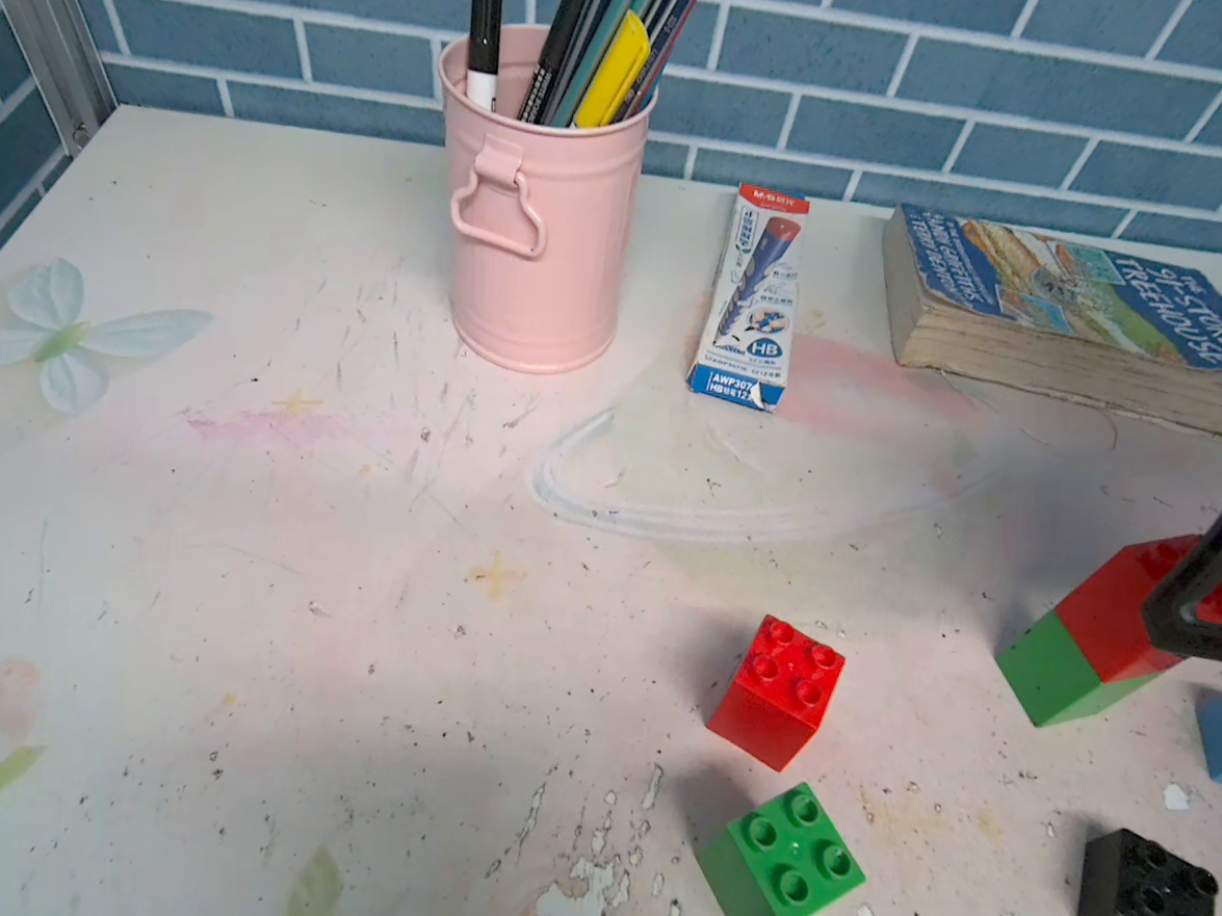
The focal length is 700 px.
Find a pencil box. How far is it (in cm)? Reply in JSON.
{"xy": [751, 322], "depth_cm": 39.7}
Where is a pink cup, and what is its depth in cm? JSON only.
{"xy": [543, 188], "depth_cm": 30.3}
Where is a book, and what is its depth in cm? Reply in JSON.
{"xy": [1042, 314], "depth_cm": 39.4}
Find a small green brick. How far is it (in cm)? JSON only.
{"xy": [779, 864], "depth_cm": 21.4}
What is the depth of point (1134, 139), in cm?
50.4
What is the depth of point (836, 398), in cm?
39.1
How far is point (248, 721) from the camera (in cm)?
26.4
